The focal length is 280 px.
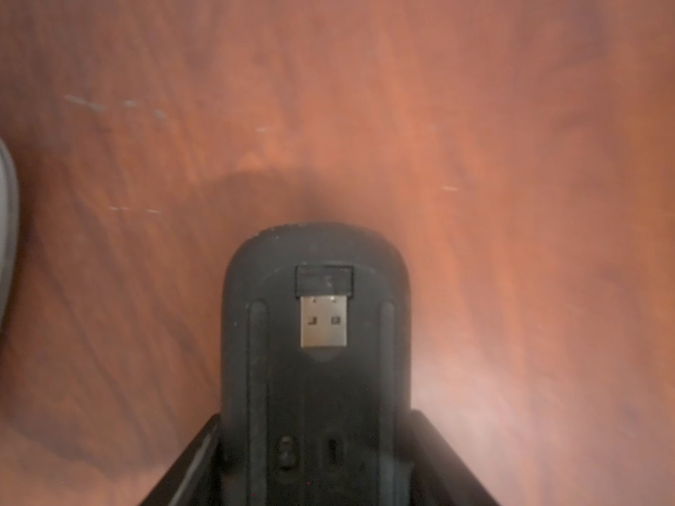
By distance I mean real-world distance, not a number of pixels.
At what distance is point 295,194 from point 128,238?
0.203 ft

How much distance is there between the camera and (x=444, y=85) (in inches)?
4.67

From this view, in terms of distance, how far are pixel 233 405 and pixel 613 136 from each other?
0.177 metres

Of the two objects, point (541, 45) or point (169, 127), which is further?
point (541, 45)

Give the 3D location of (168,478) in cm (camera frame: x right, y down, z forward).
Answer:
(-3.7, 4.6, 5.9)

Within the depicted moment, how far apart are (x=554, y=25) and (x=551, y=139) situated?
44 mm

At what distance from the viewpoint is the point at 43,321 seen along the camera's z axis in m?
0.093

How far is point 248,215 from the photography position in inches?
4.13

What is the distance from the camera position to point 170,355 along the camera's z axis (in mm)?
100

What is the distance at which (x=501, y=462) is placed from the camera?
124mm

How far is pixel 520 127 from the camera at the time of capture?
124 mm

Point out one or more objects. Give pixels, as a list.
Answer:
- upturned black mouse [314, 377]

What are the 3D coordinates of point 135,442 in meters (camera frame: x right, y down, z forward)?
(-0.074, 0.065, 0.098)

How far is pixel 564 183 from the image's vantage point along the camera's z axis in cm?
12.8

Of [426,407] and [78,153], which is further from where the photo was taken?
[426,407]

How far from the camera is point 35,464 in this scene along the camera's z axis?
0.092m

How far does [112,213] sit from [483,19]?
0.161 m
